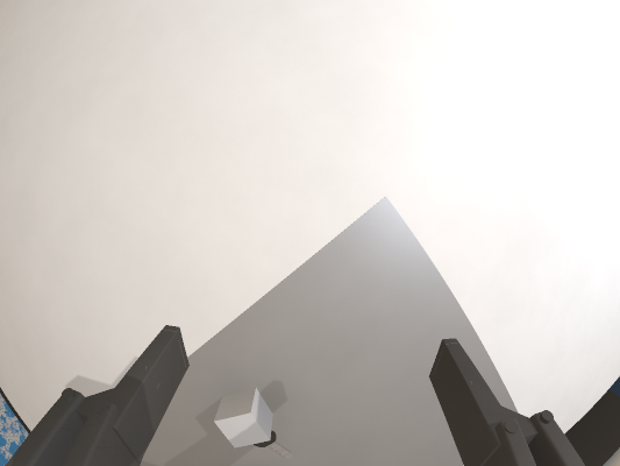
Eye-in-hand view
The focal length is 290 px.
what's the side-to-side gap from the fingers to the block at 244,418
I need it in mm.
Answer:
Approximately 43 mm to the left.
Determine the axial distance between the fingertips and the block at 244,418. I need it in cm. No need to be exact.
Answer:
About 3 cm along the axis.
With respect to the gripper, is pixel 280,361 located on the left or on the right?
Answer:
It's left for pixel 280,361.
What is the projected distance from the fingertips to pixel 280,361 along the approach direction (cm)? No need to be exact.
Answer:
I'd say 6 cm.
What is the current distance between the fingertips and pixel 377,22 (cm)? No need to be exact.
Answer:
roughly 21 cm
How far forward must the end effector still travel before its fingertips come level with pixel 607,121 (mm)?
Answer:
Approximately 128 mm.
